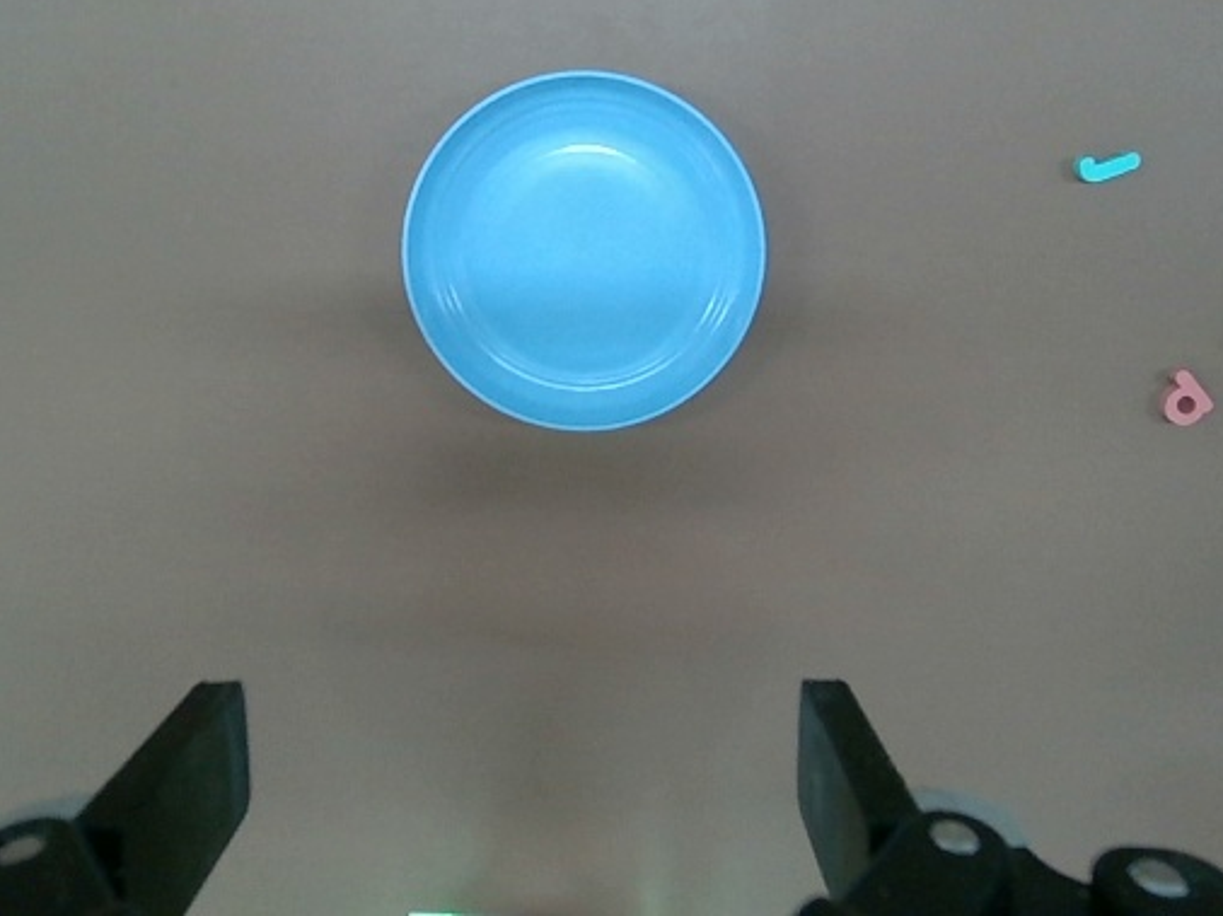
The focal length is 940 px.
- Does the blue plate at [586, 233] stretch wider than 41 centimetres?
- No
